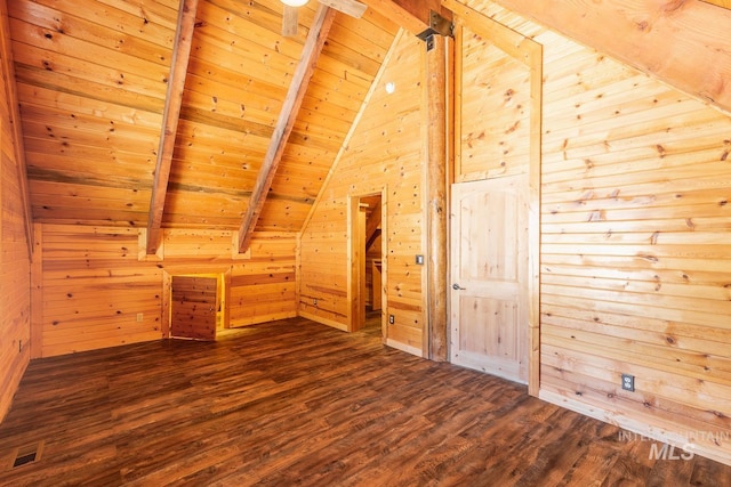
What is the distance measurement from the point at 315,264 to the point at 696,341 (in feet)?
15.5

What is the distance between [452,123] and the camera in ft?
12.2

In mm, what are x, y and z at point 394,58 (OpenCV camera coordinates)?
(383, -2431, 4355)

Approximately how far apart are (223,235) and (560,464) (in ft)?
16.5

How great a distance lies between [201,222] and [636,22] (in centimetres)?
517

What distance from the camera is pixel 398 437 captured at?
2.33 m

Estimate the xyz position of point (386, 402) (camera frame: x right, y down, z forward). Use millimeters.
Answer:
(182, 1366, 2854)

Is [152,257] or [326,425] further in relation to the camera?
[152,257]

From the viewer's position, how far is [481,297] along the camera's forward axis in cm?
352

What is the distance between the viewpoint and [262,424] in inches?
98.7

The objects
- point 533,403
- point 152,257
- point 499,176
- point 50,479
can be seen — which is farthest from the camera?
point 152,257

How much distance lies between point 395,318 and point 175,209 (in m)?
3.36

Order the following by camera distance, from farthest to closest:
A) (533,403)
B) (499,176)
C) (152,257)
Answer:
(152,257), (499,176), (533,403)

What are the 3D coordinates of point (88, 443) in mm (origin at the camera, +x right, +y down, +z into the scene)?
(-1901, 1372, 2275)

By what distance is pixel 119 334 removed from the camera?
4.48 m

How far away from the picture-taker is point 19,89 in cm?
283

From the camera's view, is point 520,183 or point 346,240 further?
point 346,240

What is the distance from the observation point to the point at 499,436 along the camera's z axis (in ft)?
7.70

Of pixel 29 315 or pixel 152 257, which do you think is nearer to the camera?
pixel 29 315

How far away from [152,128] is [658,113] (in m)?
4.47

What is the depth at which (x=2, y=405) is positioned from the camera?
2.57 metres

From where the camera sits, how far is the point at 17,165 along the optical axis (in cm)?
310

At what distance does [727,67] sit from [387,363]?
3484 mm
